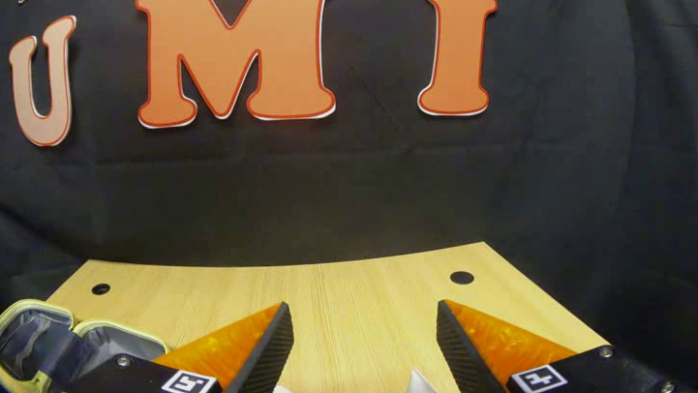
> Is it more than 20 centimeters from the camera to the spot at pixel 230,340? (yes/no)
No.
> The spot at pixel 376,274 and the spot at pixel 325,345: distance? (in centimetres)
~24.2 centimeters.
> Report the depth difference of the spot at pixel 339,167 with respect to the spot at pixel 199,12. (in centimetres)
~19.9 centimeters.
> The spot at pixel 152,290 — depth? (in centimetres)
~59.3 centimeters.
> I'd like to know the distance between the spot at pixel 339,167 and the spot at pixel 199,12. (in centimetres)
~42.0 centimeters.
